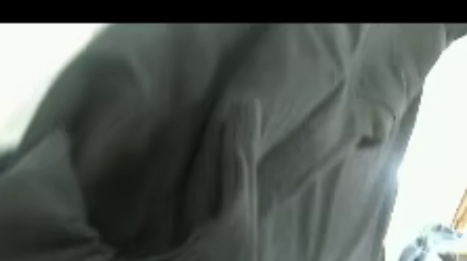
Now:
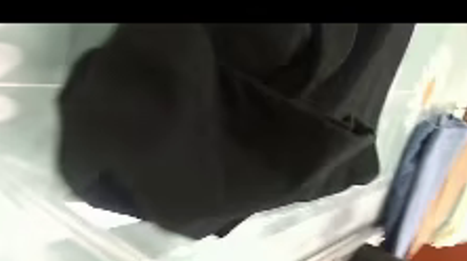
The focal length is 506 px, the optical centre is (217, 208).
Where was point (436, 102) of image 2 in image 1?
[423, 222]
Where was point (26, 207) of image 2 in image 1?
out of view
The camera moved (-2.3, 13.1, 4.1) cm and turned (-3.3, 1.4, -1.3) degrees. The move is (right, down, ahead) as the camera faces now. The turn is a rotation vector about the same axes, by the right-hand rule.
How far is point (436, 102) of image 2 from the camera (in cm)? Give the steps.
Match in image 1: (423, 222)
Lens distortion: small
Without the rotation = (423, 222) rotated by (3.3, -1.4, 1.3) degrees = (409, 197)
Parallax in y = 197 - 102 = 95 px
Pixels from centre = 197 - 208 = -11 px
Depth = (focal length × move down - pixels from centre × move ahead) / parallax = (506 × 13.1 - (-11) × 4.1) / 95 = (6628.6 - (-45.1)) / 95 = 6673.7 / 95 = 70.2 cm
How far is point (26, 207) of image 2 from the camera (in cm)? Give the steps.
Match in image 1: out of view, so can't triangulate
Depth ≈ 23.0 cm
